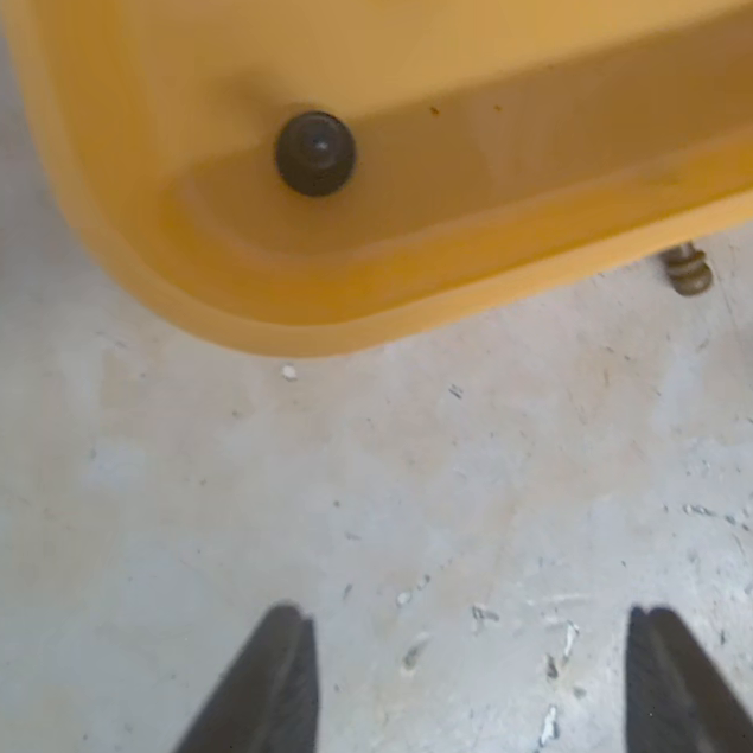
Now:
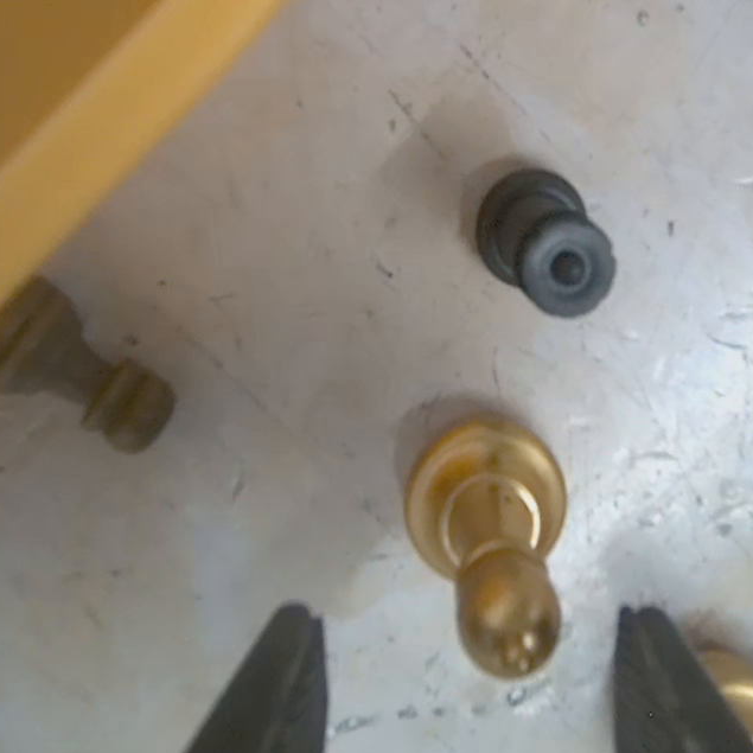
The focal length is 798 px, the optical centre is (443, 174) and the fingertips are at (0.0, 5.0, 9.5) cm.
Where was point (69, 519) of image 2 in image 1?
[619, 318]
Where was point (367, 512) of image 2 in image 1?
out of view
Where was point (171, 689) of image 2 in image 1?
[624, 438]
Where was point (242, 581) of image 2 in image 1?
[684, 397]
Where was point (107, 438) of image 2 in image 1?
[672, 284]
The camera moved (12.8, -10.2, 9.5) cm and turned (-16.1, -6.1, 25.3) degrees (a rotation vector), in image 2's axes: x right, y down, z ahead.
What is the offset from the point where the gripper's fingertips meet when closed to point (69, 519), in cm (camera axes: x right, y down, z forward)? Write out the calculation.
Match in image 1: (619, 318)
Lens distortion: small
With the camera's turn undone = (619, 318) rotated by (16.1, 6.1, -25.3) degrees = (706, -11)
Disparity in x = 706 − 69 = 637 px
Pixels from centre = 706 − 443 = 263 px
Depth = (focal length × move right − pixels from centre × move ahead) / disparity = (798 × 12.8 − 263 × 9.5) / 637 = (10214.4 − 2498.5) / 637 = 7715.9 / 637 = 12.1 cm
Right of the camera ≈ -5.7 cm
Down from the camera ≈ 4.9 cm
From the fingertips = (right, down, depth) − fingertips = (-5.7, 4.9, 12.1) − (0.0, 5.0, 9.5) = (-5.7, -0.1, 2.6) cm
Between the fingers? no
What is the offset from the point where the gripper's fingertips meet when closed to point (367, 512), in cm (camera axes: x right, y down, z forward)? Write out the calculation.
Match in image 1: out of view, so can't triangulate
Estimated depth ≈ 12.5 cm
Right of the camera ≈ -1.2 cm
Down from the camera ≈ 5.0 cm
From the fingertips = (right, down, depth) − fingertips = (-1.2, 5.0, 12.5) − (0.0, 5.0, 9.5) = (-1.2, 0.0, 3.0) cm
Between the fingers? no
